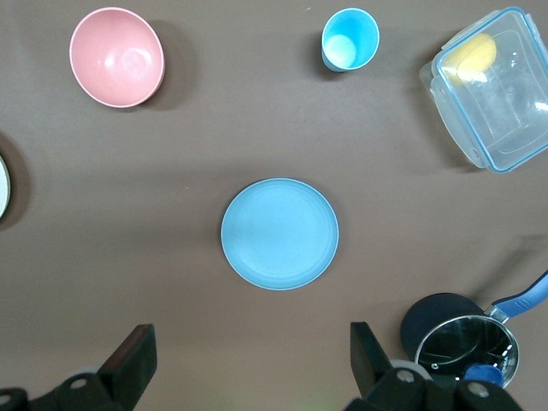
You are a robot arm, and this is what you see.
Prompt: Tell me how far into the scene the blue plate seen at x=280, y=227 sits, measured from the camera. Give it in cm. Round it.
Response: ~59 cm.

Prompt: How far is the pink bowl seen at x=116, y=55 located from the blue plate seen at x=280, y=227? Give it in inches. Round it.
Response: ~15 in.

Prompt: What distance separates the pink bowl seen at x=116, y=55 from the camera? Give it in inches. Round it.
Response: ~20 in.

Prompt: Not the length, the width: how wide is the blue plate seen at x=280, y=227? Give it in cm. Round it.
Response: ~21 cm.

